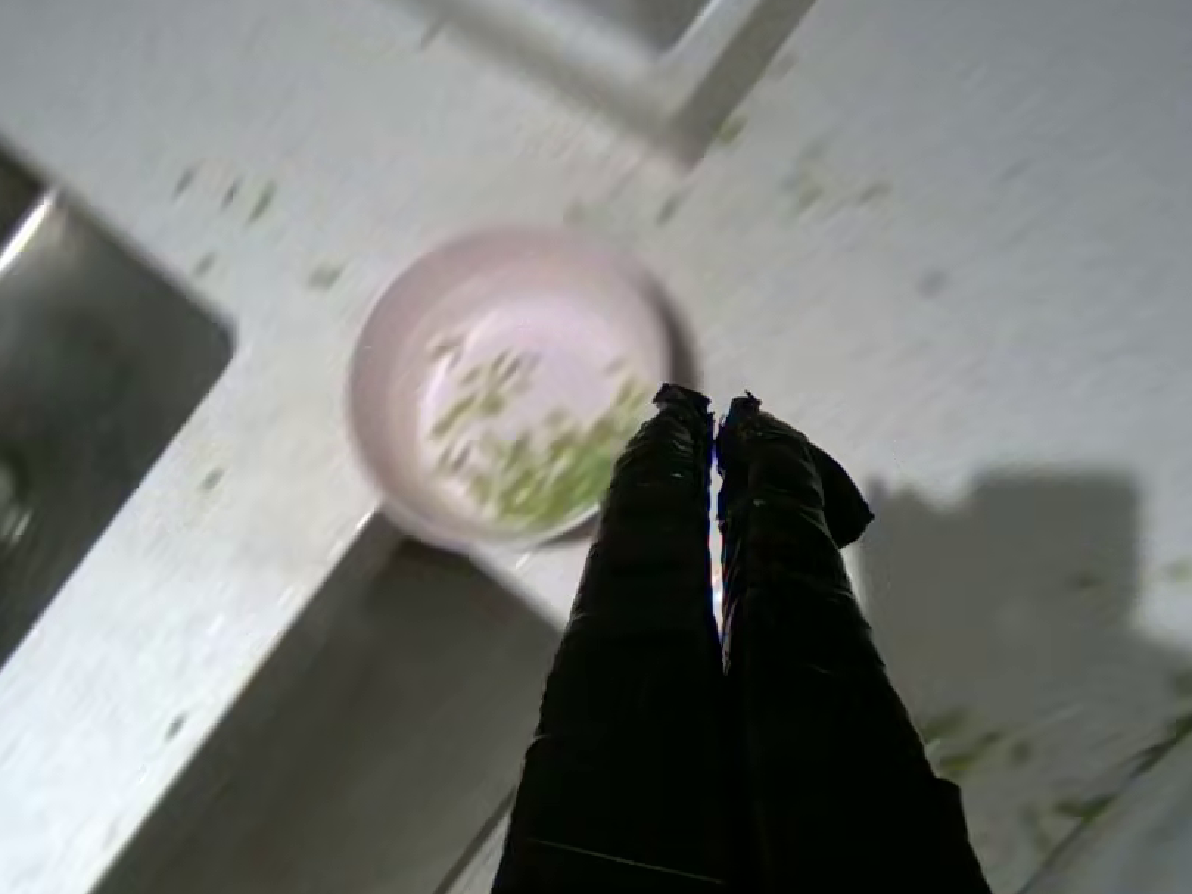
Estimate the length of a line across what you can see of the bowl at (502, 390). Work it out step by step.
Real size ~ 15.2 cm
Edges: (406, 532), (604, 241)
Size in pixels = sqrt((604 - 406)**2 + (532 - 241)**2) = 352 px
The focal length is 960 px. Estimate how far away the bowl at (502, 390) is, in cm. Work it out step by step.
Distance from the camera = focal length * real size / size in pixels = 960 * 15.2 / 352 = 41.5 cm
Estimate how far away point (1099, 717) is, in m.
0.339
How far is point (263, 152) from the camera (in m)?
0.465
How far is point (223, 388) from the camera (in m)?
0.438
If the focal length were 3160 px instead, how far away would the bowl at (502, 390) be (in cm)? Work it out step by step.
Distance from the camera = focal length * real size / size in pixels = 3160 * 15.2 / 352 = 136.5 cm
